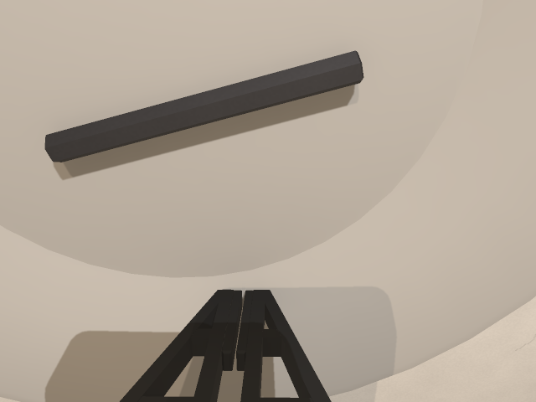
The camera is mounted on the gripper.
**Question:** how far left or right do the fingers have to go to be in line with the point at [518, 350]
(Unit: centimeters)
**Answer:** Probably 9.9 cm right.

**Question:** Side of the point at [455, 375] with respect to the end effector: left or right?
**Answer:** I'm going with right.

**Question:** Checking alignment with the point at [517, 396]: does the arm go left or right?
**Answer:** Easy: right.

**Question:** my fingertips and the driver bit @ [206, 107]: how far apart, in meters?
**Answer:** roughly 0.060 m

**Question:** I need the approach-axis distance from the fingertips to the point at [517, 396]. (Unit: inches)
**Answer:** Something like 1.4 in.

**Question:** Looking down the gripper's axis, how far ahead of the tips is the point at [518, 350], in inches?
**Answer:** Roughly 1.1 in.

